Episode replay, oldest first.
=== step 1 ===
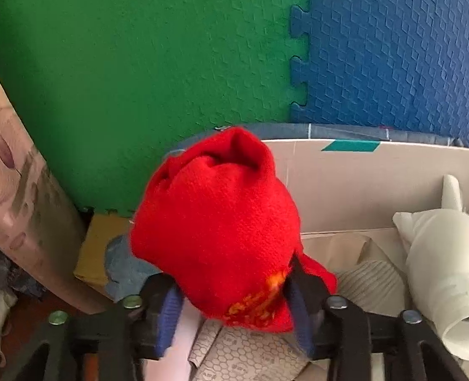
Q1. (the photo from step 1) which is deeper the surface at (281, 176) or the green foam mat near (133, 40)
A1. The green foam mat near (133, 40)

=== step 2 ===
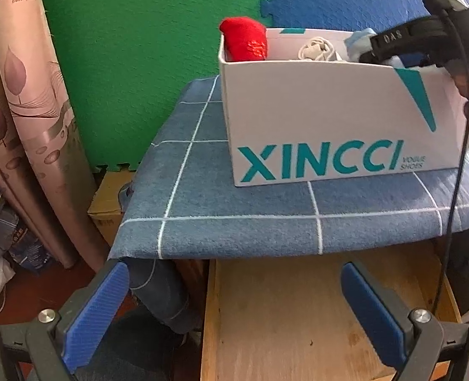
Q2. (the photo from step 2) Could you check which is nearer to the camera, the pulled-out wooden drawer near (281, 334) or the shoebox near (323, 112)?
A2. The shoebox

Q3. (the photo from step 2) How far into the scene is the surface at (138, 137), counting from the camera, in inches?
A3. 26.4in

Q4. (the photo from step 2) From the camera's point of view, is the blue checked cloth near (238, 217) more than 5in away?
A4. Yes

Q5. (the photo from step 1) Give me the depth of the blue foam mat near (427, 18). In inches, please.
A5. 8.4in

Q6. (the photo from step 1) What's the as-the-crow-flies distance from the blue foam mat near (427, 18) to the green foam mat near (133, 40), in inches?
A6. 16.3in

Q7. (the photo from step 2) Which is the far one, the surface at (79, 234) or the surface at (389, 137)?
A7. The surface at (79, 234)

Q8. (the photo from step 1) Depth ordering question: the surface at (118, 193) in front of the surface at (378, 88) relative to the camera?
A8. No

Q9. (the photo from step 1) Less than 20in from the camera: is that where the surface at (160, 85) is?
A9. Yes

